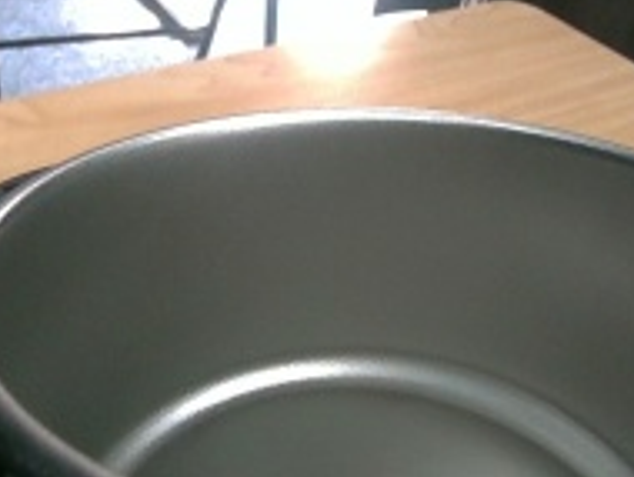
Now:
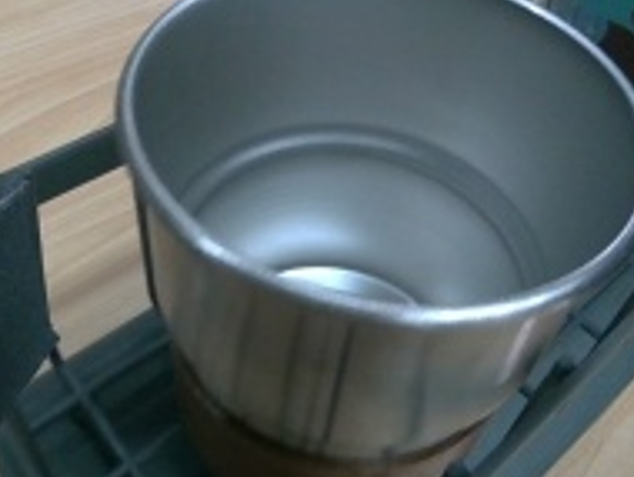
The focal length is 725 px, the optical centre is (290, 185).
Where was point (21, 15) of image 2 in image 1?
[1, 176]
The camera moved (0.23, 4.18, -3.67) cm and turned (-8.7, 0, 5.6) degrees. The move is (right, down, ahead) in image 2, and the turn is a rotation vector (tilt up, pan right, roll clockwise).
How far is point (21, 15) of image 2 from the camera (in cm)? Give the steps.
Same point in image 1: (1, 176)
Lens distortion: small
With the camera's turn undone = (1, 176) rotated by (8.7, 0, -5.6) degrees = (-7, 94)
Disparity in y = 94 − 15 = 79 px
Pixels from centre = 94 − 185 = -91 px
Depth = (focal length × move down − pixels from centre × move ahead) / disparity = (725 × 4.18 − (-91) × (-3.67)) / 79 = (3030.5 − 333.97) / 79 = 2696.53 / 79 = 34.1 cm
